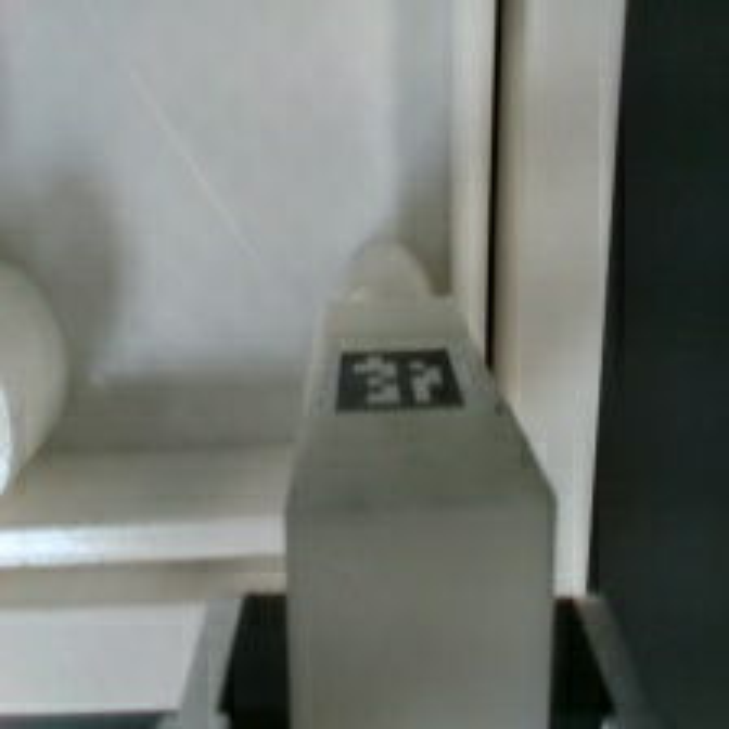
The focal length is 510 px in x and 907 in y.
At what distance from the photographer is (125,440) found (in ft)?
0.546

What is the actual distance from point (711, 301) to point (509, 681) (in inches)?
5.00

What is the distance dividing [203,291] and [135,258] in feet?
0.068

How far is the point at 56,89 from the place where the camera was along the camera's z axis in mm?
146

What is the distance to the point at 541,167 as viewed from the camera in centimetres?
11.9

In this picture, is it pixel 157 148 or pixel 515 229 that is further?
pixel 157 148

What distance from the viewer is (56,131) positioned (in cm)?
14.8

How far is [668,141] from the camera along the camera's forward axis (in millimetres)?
144

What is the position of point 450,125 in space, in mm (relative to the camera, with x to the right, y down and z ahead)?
(23, -37, 144)

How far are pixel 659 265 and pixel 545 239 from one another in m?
0.052

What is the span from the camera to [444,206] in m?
0.149

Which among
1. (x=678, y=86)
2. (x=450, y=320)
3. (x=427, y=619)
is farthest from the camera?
(x=678, y=86)

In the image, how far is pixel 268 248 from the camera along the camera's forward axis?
0.153 m

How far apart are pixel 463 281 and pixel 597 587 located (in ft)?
0.284

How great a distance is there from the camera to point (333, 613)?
61mm

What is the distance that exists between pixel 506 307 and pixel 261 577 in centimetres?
8.2

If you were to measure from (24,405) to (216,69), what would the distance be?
0.077 metres

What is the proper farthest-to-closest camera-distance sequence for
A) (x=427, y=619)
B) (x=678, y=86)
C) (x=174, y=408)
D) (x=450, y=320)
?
(x=174, y=408) > (x=678, y=86) > (x=450, y=320) > (x=427, y=619)

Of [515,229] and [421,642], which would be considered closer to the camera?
[421,642]

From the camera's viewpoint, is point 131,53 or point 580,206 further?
point 131,53

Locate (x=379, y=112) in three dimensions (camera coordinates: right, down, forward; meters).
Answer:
(0.003, -0.039, 0.144)

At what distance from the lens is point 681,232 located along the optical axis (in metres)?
0.149

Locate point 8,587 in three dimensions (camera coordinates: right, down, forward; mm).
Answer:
(-108, 39, 154)
